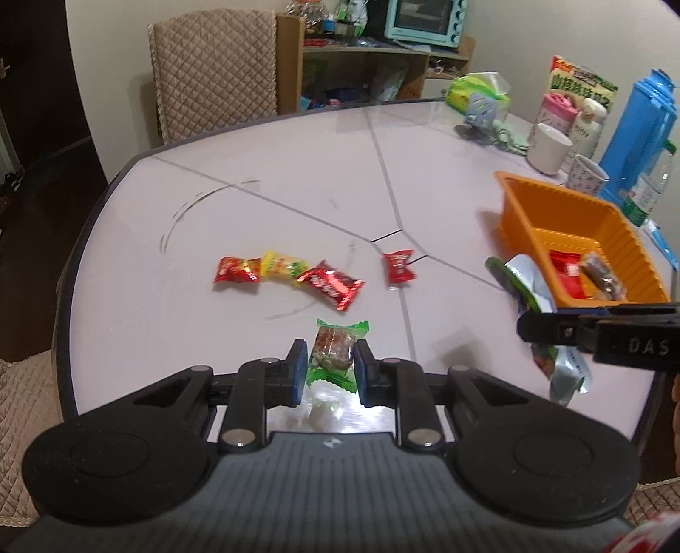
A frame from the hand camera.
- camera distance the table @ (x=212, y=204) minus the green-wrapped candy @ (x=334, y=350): 22.9 cm.
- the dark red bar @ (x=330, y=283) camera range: 29.1 cm.
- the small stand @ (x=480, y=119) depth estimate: 53.9 cm.
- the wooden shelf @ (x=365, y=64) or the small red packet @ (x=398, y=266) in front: The small red packet.
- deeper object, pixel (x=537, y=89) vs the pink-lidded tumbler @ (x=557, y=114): Pixel (x=537, y=89).
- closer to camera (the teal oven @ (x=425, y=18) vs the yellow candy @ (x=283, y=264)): The yellow candy.
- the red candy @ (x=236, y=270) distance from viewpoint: 28.7 cm.
